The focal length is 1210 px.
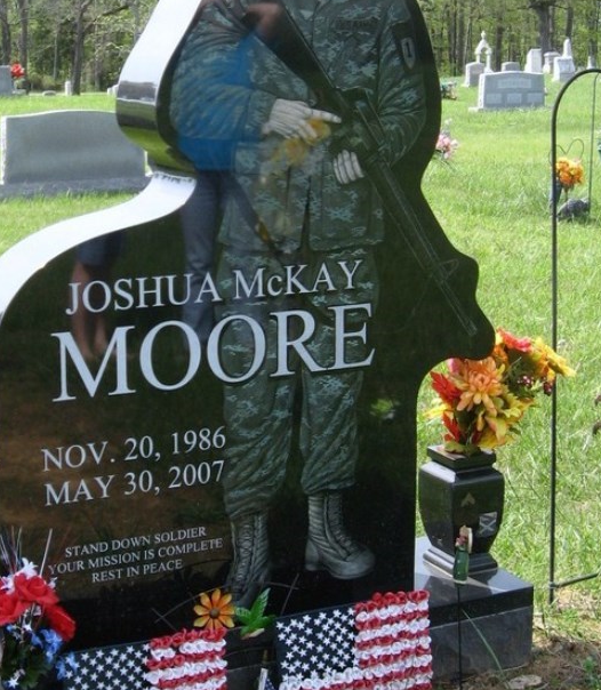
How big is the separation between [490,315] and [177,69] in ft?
15.3

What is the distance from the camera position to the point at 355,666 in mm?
3653

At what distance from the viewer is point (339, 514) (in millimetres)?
3784

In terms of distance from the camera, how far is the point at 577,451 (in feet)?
18.1

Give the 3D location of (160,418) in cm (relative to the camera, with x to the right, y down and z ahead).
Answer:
(-39, 21, 340)

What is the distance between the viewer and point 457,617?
386cm

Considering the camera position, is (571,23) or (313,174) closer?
(313,174)

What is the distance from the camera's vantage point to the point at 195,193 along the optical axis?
334 cm

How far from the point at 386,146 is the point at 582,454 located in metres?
2.39

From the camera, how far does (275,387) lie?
3608 mm

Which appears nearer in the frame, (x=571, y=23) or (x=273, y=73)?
(x=273, y=73)

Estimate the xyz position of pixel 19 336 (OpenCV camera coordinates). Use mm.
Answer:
(-733, -22, 3140)

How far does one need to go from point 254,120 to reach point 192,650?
1484 mm

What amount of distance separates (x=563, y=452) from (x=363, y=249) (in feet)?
7.30

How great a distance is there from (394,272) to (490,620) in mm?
1154

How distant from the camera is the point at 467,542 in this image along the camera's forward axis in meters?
3.87

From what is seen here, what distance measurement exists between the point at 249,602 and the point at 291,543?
8.6 inches

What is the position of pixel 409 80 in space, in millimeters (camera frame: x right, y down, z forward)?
(327, -794, 3635)

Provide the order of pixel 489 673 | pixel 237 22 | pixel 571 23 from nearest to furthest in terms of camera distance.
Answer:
pixel 237 22
pixel 489 673
pixel 571 23

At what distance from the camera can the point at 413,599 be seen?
12.2 feet

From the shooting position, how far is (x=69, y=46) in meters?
51.1

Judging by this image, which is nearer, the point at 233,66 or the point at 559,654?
the point at 233,66

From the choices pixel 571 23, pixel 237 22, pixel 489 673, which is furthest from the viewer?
pixel 571 23
